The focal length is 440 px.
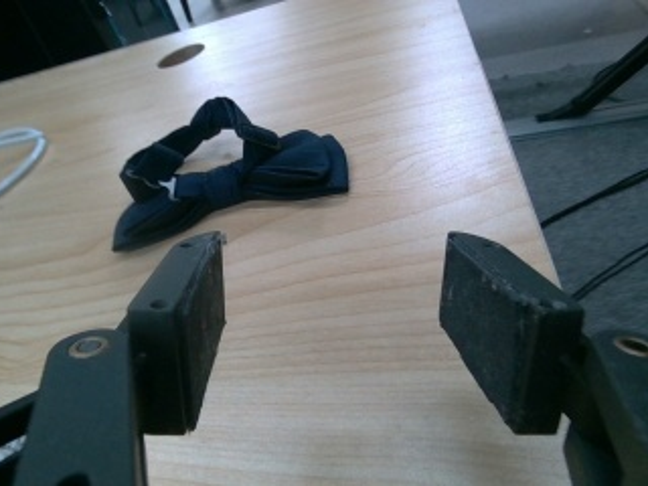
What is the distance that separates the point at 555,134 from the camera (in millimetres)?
1284

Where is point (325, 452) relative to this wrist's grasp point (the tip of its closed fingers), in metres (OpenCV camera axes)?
(-0.002, 0.053, 0.011)

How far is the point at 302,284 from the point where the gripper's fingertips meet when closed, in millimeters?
59

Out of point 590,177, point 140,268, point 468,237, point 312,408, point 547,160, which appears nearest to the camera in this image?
point 468,237

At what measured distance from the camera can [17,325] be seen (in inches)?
7.68

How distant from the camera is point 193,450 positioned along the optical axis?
13.3 centimetres

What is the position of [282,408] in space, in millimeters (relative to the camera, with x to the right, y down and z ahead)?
(-13, 51, 136)

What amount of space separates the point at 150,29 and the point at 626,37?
1803mm

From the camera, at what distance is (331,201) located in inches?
7.92

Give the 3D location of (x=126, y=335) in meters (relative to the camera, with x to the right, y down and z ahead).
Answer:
(-0.031, 0.014, 0.067)

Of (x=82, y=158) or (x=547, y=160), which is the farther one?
(x=547, y=160)

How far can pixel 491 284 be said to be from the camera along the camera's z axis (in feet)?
0.263

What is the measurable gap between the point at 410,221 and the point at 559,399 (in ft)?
0.364

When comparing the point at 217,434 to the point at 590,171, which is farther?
the point at 590,171

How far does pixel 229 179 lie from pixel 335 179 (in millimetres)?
51

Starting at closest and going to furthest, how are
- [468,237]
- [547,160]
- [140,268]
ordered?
1. [468,237]
2. [140,268]
3. [547,160]

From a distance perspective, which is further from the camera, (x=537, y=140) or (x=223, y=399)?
(x=537, y=140)

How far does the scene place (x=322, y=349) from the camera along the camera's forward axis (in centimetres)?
14.7

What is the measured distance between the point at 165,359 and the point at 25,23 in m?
1.556

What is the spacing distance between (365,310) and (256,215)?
0.080 metres

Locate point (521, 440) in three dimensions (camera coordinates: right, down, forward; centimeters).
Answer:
(5.0, 5.0, 11.5)

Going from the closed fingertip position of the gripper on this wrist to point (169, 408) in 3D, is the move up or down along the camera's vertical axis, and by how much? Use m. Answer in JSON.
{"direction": "down", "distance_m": 0.021}

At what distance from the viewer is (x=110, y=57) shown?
485 millimetres

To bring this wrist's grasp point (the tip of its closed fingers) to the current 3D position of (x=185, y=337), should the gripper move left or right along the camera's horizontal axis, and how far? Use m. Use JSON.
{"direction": "left", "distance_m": 0.025}

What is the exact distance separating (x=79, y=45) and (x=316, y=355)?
1.605 meters

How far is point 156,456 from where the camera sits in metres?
0.134

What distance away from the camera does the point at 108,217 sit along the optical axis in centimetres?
24.1
